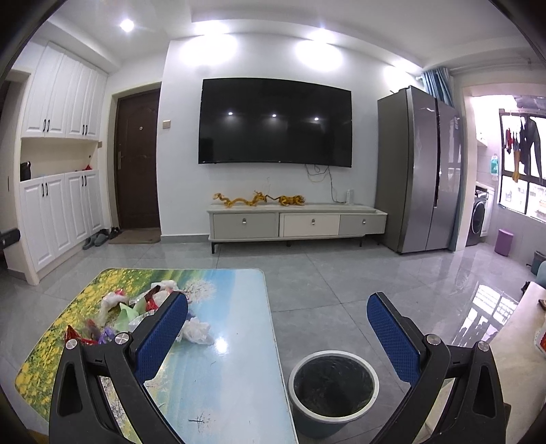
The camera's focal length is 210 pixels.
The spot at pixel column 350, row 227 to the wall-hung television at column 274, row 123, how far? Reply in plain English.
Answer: It comes to 4.2 ft.
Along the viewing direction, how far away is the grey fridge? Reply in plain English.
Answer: Its depth is about 5.4 ft.
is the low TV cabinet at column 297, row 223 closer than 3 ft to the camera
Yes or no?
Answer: No
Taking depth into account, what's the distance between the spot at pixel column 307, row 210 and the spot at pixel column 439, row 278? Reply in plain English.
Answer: About 4.6 ft.
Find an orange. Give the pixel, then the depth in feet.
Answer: There isn't an orange in this view.
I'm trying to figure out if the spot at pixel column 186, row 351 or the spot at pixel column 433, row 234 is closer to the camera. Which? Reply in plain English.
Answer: The spot at pixel column 186, row 351 is closer to the camera.
